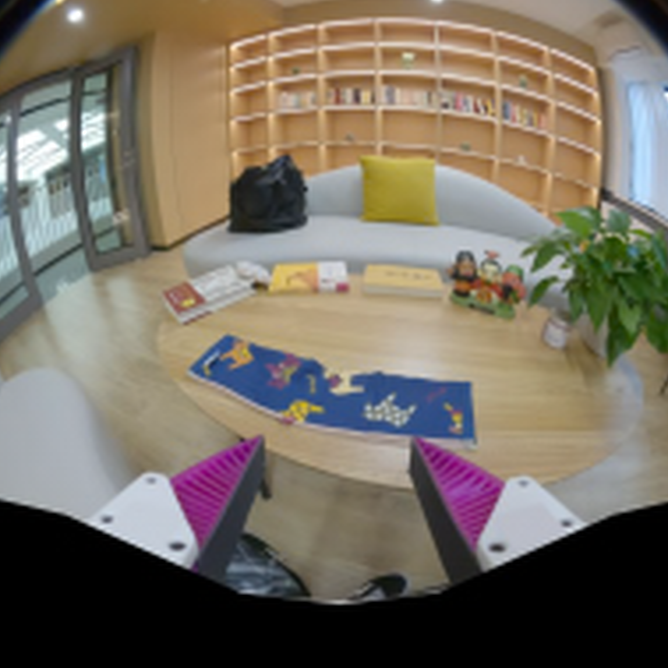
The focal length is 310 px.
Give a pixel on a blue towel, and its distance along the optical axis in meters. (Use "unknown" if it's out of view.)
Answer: x=334, y=390, 0.49 m
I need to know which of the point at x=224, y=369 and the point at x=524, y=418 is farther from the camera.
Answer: point at x=224, y=369
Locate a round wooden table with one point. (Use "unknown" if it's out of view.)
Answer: x=514, y=355
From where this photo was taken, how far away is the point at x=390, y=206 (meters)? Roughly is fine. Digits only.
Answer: 1.48
